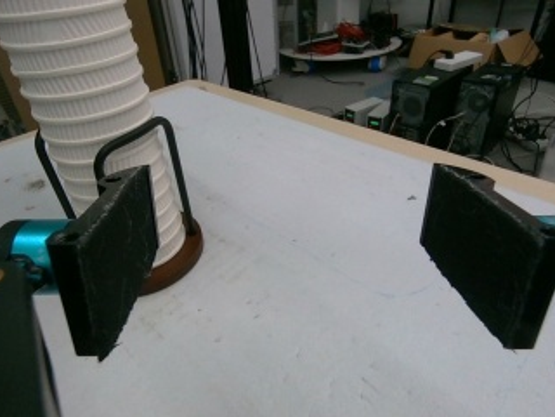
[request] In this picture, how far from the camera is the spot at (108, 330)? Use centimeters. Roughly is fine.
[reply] 8 cm.
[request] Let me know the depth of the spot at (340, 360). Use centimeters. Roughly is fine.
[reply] 24 cm.
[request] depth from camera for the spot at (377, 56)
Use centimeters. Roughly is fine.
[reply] 282 cm.
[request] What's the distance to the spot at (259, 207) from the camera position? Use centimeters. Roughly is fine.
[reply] 39 cm.
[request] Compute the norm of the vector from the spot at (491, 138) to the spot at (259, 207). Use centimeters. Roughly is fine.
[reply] 164 cm.
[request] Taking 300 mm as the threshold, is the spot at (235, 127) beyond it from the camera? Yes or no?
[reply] Yes.
